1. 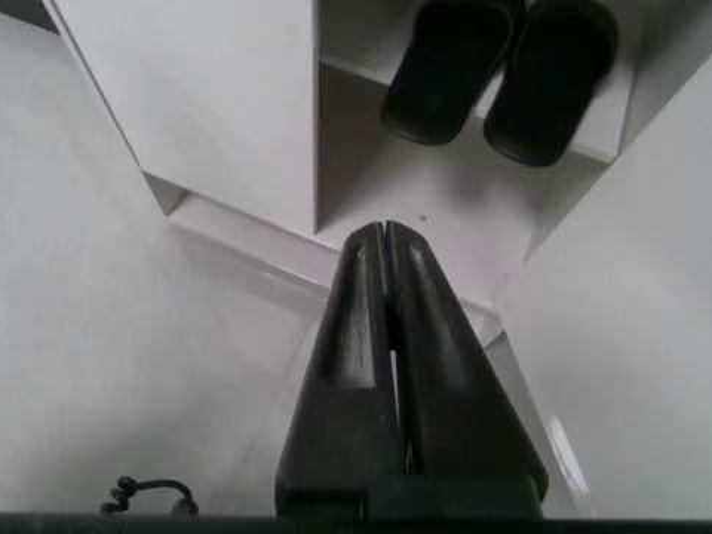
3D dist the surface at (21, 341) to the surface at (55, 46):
55.3 centimeters
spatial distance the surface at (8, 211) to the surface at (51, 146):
13.9 centimeters
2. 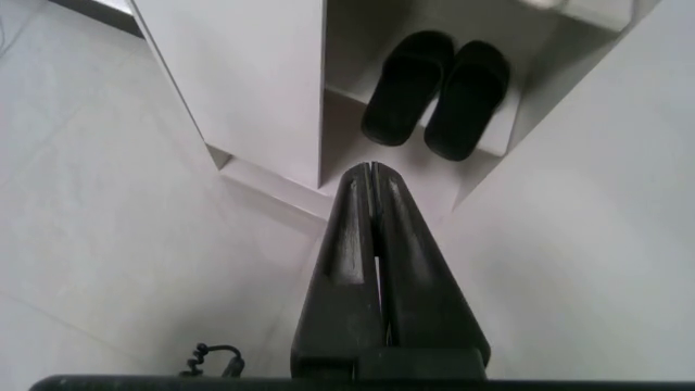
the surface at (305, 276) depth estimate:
74.6 centimeters
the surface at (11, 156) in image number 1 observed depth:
83.1 centimeters
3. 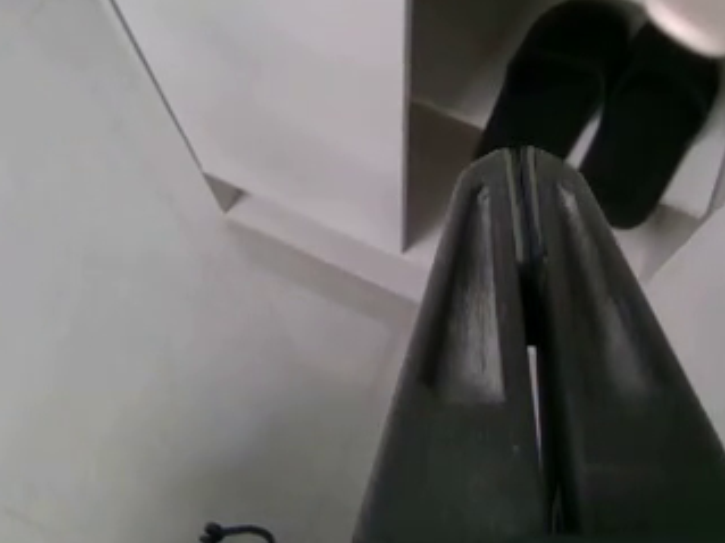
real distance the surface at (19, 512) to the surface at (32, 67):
58.6 centimeters
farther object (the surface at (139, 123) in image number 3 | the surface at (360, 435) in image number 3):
the surface at (139, 123) in image number 3
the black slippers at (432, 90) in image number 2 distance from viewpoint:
52.5 centimeters
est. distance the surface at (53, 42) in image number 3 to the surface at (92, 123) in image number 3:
13.8 centimeters
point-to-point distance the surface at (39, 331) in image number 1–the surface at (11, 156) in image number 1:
34.7 centimeters
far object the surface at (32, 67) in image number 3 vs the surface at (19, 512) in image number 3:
the surface at (32, 67) in image number 3
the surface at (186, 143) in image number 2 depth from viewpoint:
88.0 centimeters
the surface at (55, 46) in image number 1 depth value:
88.3 centimeters
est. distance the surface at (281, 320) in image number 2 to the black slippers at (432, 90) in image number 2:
52.3 centimeters
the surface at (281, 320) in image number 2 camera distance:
72.3 centimeters
